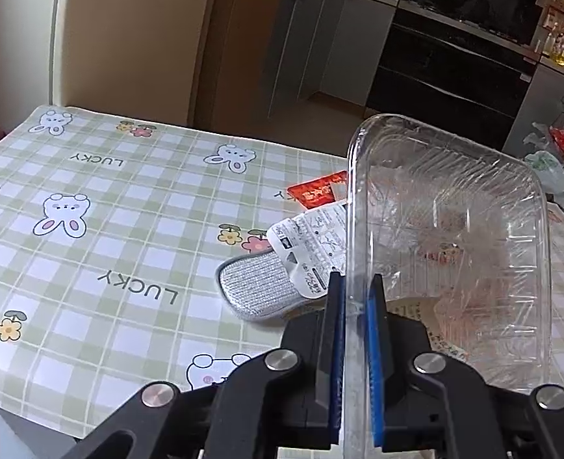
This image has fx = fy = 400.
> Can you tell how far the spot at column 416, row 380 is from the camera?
0.08 m
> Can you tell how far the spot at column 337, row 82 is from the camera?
2.38 m
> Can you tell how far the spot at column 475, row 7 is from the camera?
2.06 m
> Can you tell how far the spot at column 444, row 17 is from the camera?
1.89 m
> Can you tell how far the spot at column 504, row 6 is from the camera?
2.01 m
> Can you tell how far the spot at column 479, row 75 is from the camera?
1.99 m
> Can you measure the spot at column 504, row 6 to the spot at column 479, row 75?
0.64 m
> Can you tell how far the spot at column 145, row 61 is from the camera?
0.87 m
